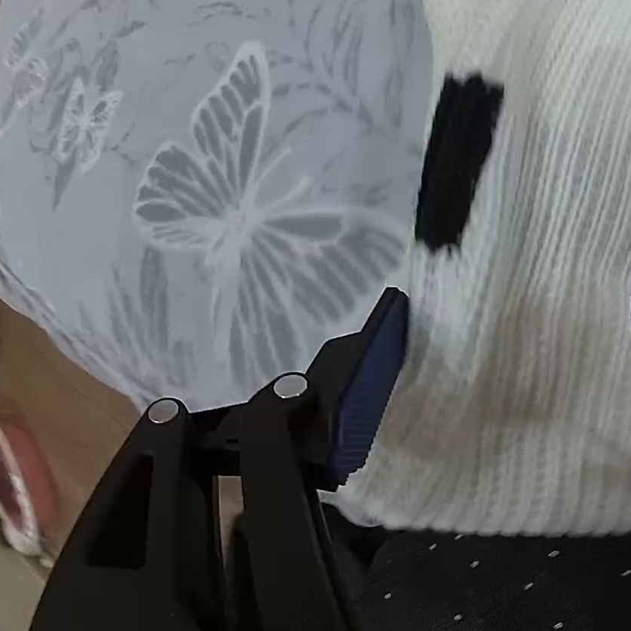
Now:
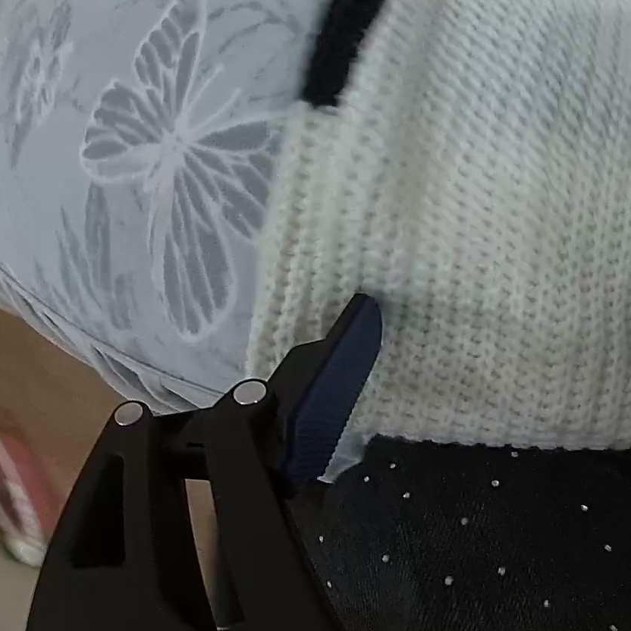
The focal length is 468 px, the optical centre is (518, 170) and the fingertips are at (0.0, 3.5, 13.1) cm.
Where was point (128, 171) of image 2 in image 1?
[188, 241]
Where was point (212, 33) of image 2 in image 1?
[277, 111]
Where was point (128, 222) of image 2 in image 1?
[189, 292]
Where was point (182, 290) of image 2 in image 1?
[249, 366]
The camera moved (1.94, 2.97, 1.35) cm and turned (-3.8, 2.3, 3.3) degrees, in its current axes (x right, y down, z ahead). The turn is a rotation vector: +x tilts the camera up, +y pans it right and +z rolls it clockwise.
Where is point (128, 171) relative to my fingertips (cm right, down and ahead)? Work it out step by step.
Same point in image 1: (188, 241)
Lens distortion: too large to triangulate
Depth by eye ≈ 15.7 cm
Right of the camera ≈ -17.7 cm
Down from the camera ≈ 0.1 cm
Offset = (right, down, depth) − fingertips = (-17.7, 0.1, 15.7) − (0.0, 3.5, 13.1) = (-17.7, -3.4, 2.6) cm
Between the fingers? no
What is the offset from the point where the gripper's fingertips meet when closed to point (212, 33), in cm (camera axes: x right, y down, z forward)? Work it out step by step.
Same point in image 1: (277, 111)
Lens distortion: too large to triangulate
Depth by eye ≈ 17.3 cm
Right of the camera ≈ -13.9 cm
Down from the camera ≈ -6.2 cm
Offset = (right, down, depth) − fingertips = (-13.9, -6.2, 17.3) − (0.0, 3.5, 13.1) = (-13.9, -9.7, 4.2) cm
Between the fingers? no
